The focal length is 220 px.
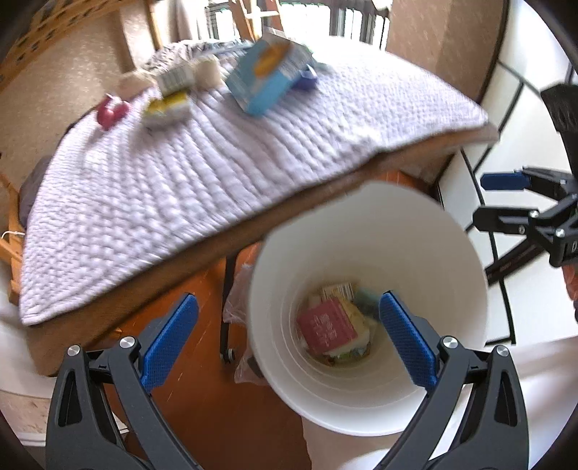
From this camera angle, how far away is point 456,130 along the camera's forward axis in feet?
0.590

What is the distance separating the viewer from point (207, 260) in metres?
0.121

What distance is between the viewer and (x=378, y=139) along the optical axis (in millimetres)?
154

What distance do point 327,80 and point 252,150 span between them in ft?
0.528

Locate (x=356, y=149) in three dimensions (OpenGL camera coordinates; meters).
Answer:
(0.051, 0.064, -0.147)

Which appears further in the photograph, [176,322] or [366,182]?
[366,182]

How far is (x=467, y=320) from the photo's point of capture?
0.581 feet

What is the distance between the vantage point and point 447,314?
21.3cm

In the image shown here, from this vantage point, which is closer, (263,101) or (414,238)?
(263,101)

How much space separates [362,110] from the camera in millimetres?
181

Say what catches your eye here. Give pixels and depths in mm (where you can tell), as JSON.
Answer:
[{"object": "black stand leg", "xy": [224, 338]}, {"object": "white bin", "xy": [452, 260], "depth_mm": 215}, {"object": "red clip", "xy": [112, 110]}, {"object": "yellow-white pack", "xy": [168, 109], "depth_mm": 165}, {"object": "grey knitted cloth", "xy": [181, 174], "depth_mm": 145}, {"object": "barcode box", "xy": [175, 78], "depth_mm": 169}]

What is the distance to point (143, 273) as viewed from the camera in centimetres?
11.2

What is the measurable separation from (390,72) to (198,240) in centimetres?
36.0

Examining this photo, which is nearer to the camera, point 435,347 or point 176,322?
point 435,347

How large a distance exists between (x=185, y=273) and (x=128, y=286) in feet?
0.136

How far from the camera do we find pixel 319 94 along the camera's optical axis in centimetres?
19.5

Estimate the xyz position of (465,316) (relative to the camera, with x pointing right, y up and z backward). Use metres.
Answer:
(0.210, -0.093, -0.184)

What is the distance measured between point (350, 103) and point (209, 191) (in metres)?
0.165
